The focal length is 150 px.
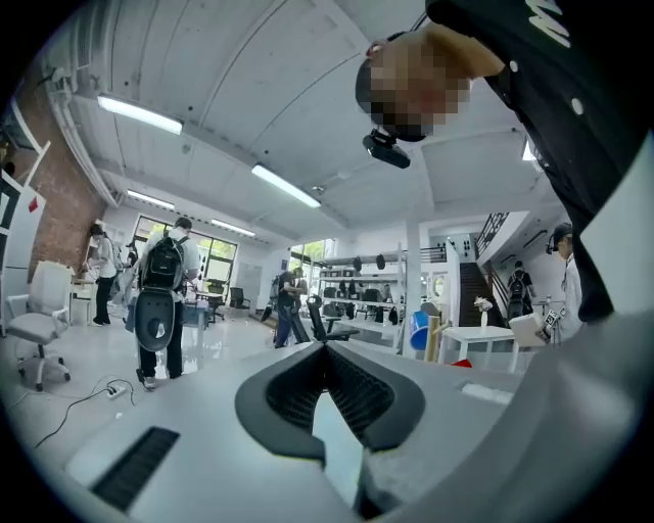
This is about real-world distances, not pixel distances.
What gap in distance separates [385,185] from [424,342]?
259.8 centimetres

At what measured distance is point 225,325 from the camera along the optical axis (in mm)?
3446

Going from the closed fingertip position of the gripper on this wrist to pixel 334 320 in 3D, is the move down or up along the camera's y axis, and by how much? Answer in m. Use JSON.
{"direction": "down", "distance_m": 0.816}

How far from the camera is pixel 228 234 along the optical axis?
4614 millimetres

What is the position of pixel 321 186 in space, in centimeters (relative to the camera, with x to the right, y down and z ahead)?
(-9.3, -133.3, 250.4)

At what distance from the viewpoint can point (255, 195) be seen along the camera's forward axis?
9.343 ft

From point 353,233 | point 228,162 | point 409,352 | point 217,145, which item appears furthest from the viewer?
point 353,233

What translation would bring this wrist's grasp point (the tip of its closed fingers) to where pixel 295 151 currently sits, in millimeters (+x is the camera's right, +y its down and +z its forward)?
(-425, -1564, 1690)

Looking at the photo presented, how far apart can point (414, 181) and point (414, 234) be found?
1.01 m

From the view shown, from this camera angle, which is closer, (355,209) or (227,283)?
(355,209)

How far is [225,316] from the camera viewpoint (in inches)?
169.10

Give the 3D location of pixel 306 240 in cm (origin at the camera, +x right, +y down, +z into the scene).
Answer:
(-63.6, -70.6, 468.3)

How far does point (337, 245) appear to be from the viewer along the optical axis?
850.9cm

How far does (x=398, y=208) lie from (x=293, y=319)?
291.2 centimetres

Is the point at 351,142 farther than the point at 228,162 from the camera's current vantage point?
No

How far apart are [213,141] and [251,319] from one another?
4.86 metres

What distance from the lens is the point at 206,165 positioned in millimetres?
1946

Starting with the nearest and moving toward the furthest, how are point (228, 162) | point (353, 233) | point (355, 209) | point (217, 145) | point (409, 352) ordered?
point (217, 145), point (228, 162), point (409, 352), point (355, 209), point (353, 233)

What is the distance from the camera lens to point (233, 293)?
423.5cm

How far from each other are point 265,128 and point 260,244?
4.28 m

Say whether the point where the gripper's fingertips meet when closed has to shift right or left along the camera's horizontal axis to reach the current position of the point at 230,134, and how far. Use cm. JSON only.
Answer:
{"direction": "left", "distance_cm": 124.7}

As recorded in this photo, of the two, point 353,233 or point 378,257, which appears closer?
point 378,257

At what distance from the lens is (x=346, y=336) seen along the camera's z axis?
5.618ft

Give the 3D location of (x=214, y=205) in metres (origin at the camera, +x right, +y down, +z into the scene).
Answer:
(-2.587, -1.329, 2.976)

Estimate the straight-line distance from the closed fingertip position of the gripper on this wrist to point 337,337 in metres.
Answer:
1.65

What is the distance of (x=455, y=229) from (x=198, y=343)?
34.476 feet

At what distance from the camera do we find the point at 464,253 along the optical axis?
286.65 inches
